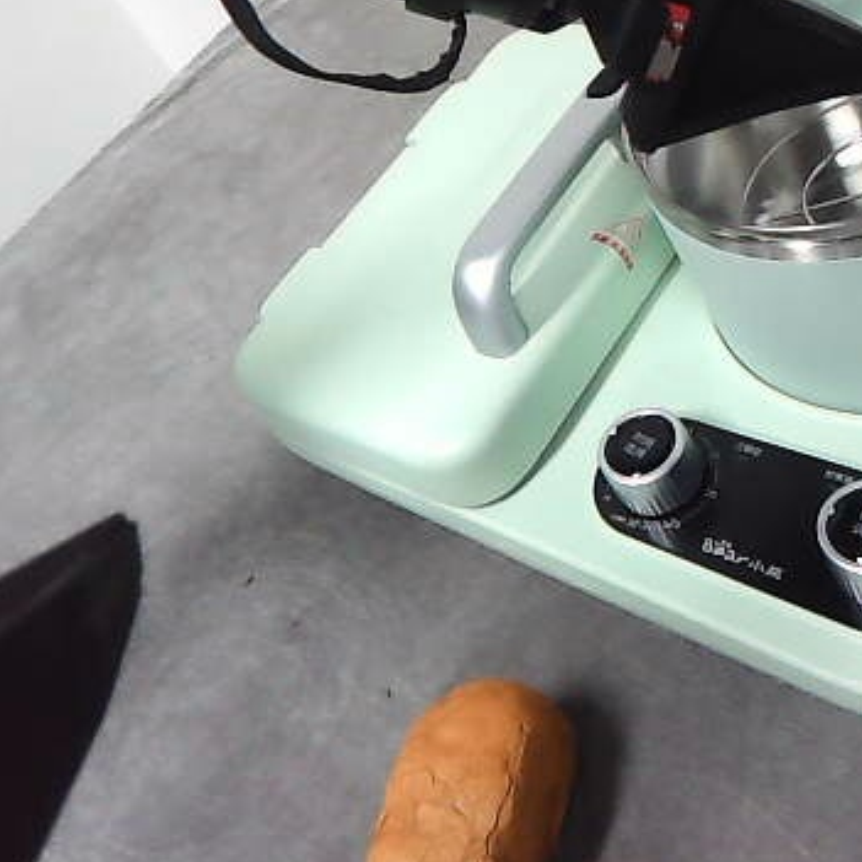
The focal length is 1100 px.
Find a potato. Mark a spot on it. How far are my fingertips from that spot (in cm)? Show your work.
Where the fingertips would meet: at (532, 547), depth ≈ 12.3 cm
Potato: at (472, 779), depth ≈ 36.3 cm
Forward = object depth − fingertip depth = 36.3 − 12.3 = 24.0 cm
Right of the fingertips ≈ -1.7 cm
Down from the fingertips ≈ 13.3 cm
Total distance = √(forward² + right² + down²) = √(24.0² + (-1.7)² + 13.3²) = 27.5 cm
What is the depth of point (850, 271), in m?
0.33
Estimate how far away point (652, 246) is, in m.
0.46
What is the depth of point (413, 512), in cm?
47.8
